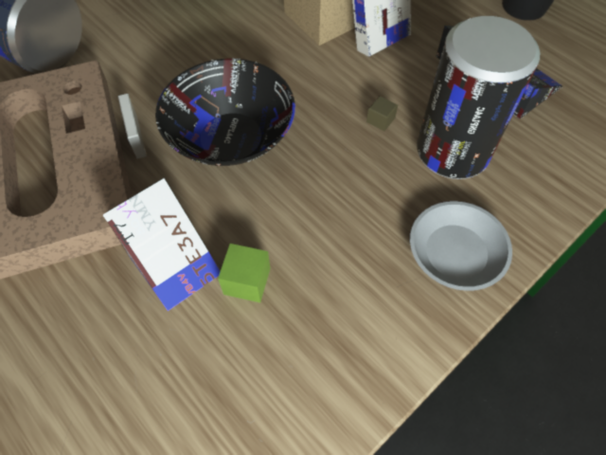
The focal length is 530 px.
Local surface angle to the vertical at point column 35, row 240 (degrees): 90°
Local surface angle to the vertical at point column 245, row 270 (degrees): 90°
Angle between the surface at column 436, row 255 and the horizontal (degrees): 0°
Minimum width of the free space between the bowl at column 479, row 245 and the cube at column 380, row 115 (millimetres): 96 mm
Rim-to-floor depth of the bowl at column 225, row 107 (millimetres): 38 mm
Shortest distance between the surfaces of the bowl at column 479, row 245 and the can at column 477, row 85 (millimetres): 32 mm
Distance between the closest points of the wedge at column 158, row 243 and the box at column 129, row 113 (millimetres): 81 mm
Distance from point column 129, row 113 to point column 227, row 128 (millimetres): 87 mm
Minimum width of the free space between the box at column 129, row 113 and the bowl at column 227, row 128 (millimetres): 21 mm
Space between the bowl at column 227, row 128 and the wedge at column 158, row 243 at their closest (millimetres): 39 mm
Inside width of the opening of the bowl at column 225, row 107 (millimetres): 115 mm
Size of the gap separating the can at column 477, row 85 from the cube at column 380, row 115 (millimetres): 29 mm
